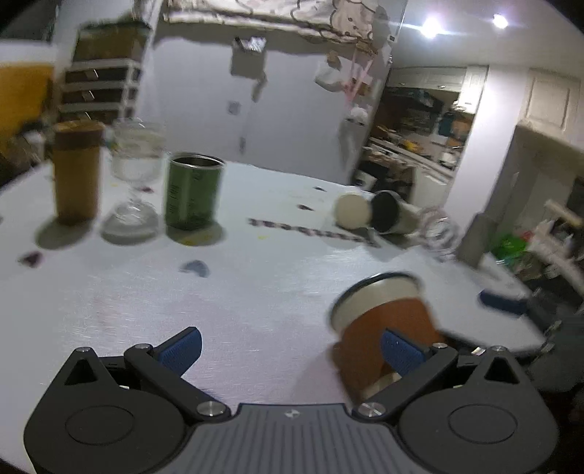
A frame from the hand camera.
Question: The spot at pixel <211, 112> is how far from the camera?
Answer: 40.0 inches

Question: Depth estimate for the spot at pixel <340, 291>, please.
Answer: 11.3 inches

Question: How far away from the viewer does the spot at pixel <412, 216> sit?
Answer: 18.4 inches

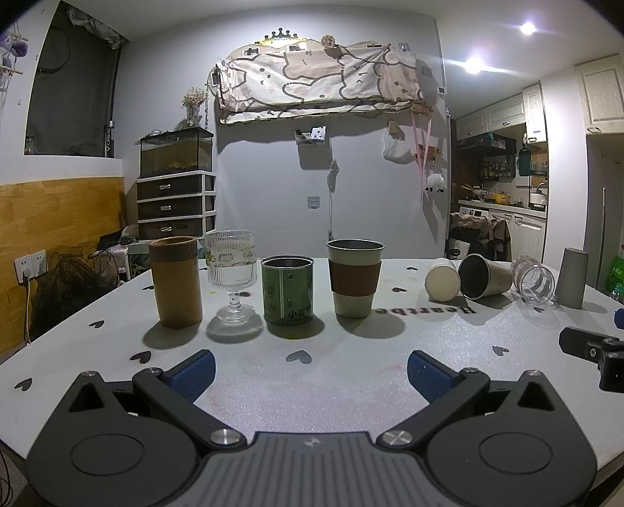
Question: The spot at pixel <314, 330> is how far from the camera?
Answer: 14.5 inches

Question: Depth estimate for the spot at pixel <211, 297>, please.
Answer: 19.0 inches

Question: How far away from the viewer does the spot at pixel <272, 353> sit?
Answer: 12.4 inches

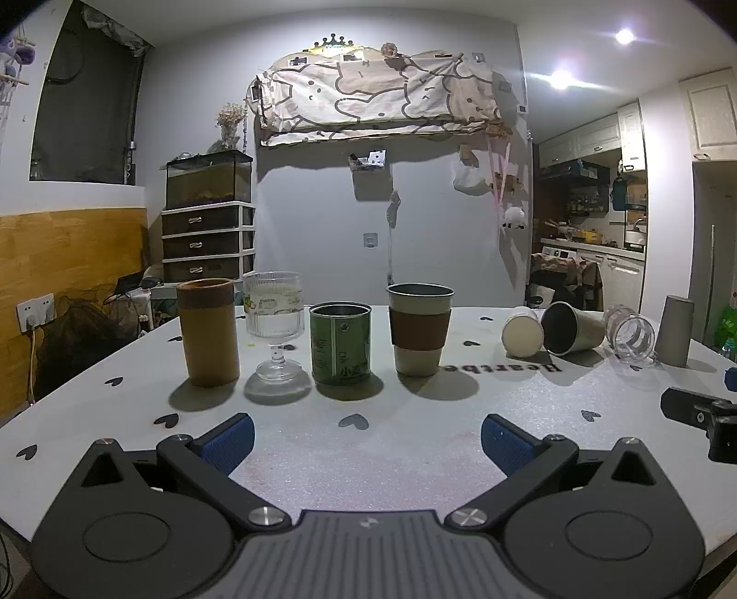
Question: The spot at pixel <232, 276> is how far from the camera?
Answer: 43.2 inches

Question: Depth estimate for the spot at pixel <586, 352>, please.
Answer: 18.5 inches

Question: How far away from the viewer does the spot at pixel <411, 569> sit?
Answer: 1.9 inches

